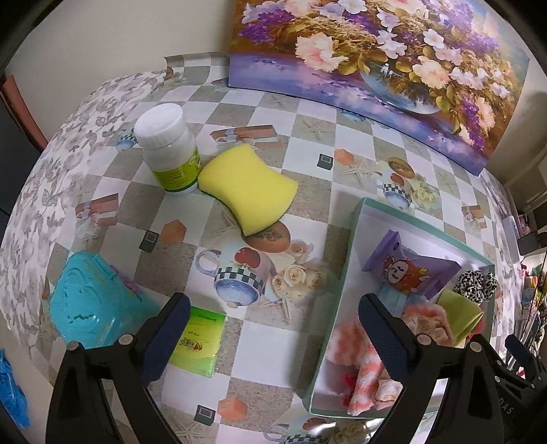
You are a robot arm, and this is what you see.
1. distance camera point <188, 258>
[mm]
209 millimeters.
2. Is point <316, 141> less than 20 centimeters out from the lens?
No.
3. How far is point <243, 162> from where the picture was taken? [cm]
22.7 centimeters.
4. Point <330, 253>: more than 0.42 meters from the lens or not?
No.
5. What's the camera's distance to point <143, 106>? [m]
0.316 meters.
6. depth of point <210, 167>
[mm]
221 millimeters.
